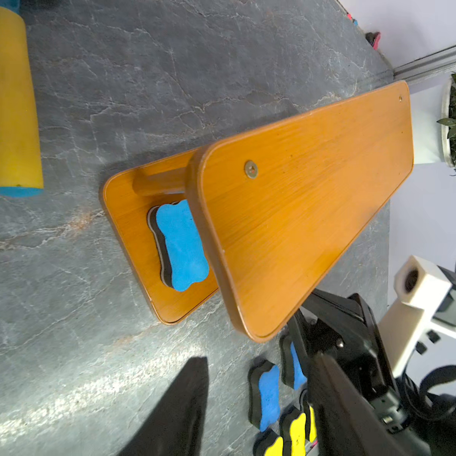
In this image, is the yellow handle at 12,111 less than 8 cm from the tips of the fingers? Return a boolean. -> False
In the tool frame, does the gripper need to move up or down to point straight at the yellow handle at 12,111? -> Up
